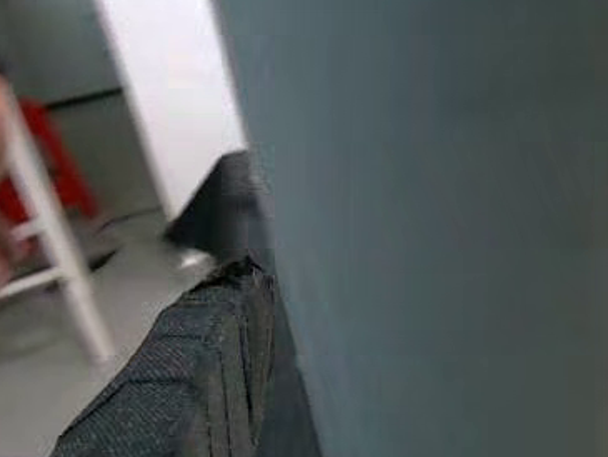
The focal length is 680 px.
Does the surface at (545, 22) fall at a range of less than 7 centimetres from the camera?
Yes.
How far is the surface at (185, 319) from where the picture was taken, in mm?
82
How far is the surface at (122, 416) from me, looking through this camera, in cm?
6.9
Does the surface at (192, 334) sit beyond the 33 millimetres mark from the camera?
Yes.
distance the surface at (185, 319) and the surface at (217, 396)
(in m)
0.012
